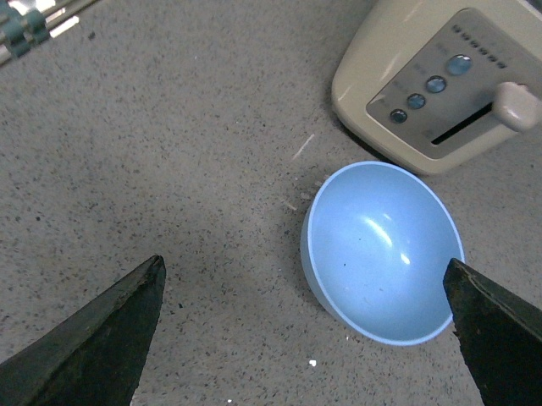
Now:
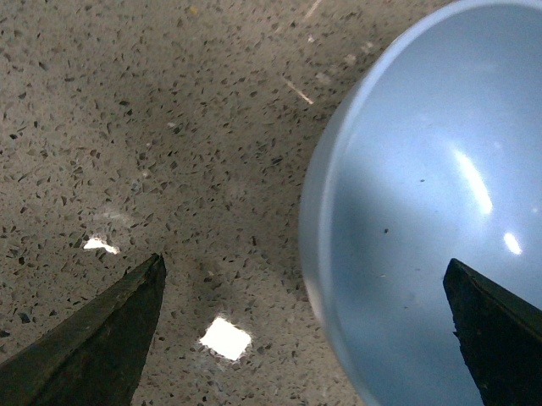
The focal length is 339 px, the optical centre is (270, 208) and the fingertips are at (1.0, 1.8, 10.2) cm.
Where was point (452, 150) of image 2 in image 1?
[369, 222]
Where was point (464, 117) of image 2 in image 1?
[369, 206]
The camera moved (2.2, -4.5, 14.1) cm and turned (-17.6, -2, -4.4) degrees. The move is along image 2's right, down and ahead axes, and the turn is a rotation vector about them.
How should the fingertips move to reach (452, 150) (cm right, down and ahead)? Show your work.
Same point in image 1: (369, 222)
Lens distortion: small
Without the rotation = (369, 222) rotated by (17.6, 2, 4.4) degrees = (388, 124)
Shift in x = 388 - 452 = -64 px
Pixels from centre = 388 - 270 = 118 px
Depth = (focal length · move right - pixels from centre · move ahead) / shift = (339 · 2.2 - 118 · 14.1) / (-64) = (745.8 - 1663.8) / (-64) = -918 / (-64) = 14.3 cm
Right of the camera = (x - centre x) · depth / focal length = (452 - 270) · 14.3 / 339 = 7.7 cm
Down from the camera = (y - centre y) · depth / focal length = (150 - 208) · 14.3 / 339 = -2.4 cm
Offset = (right, down, depth) - fingertips = (7.7, -2.4, 14.3) - (1.0, 1.8, 10.2) = (6.7, -4.2, 4.1) cm
Between the fingers? no
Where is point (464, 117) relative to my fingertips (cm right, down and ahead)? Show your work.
Same point in image 1: (369, 206)
Lens distortion: small
Without the rotation = (369, 206) rotated by (17.6, 2, 4.4) degrees = (391, 107)
Shift in x = 391 - 464 = -73 px
Pixels from centre = 391 - 270 = 121 px
Depth = (focal length · move right - pixels from centre · move ahead) / shift = (339 · 2.2 - 121 · 14.1) / (-73) = (745.8 - 1706.1) / (-73) = -960.3 / (-73) = 13.2 cm
Right of the camera = (x - centre x) · depth / focal length = (464 - 270) · 13.2 / 339 = 7.6 cm
Down from the camera = (y - centre y) · depth / focal length = (117 - 208) · 13.2 / 339 = -3.5 cm
Offset = (right, down, depth) - fingertips = (7.6, -3.5, 13.2) - (1.0, 1.8, 10.2) = (6.6, -5.3, 3.0) cm
Between the fingers? no
